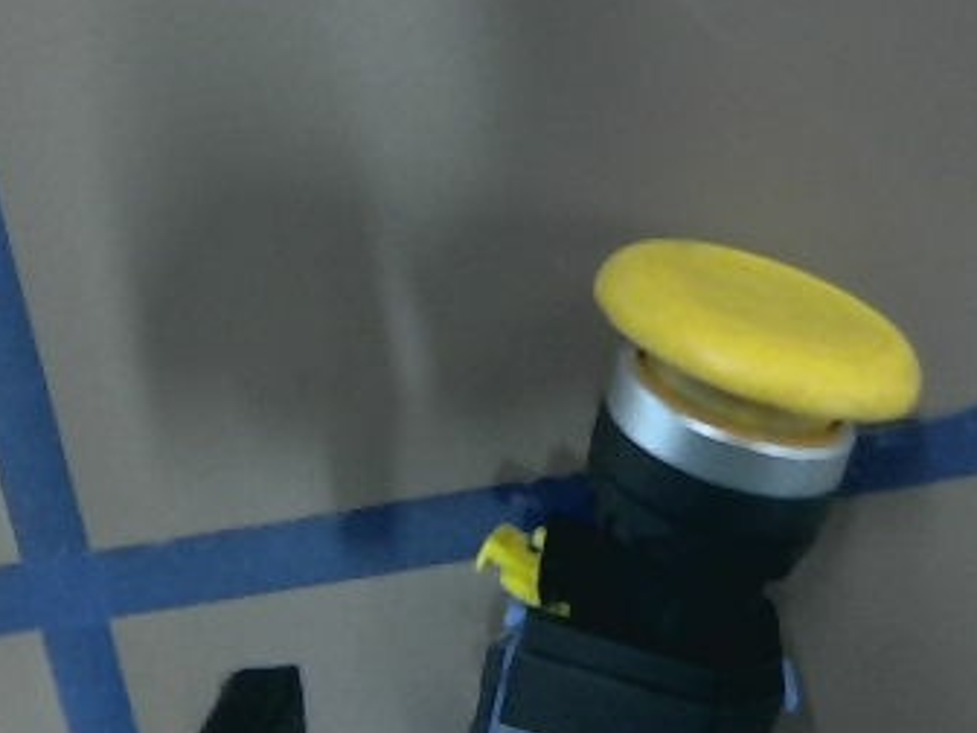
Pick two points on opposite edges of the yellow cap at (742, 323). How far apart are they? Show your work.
Physical span ≈ 3.8 cm
Opposite edges: (600, 276), (920, 383)
Apparent span = sqrt((920 - 600)^2 + (383 - 276)^2) = 337 px
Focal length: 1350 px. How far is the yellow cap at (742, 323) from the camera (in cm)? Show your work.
Depth = focal length * physical span / apparent span = 1350 * 3.8 / 337 = 15.2 cm
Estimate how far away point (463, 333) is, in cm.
18.0
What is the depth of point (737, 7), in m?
0.172
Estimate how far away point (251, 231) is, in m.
0.179
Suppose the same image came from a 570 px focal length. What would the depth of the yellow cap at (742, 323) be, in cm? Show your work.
Depth = focal length * physical span / apparent span = 570 * 3.8 / 337 = 6.4 cm
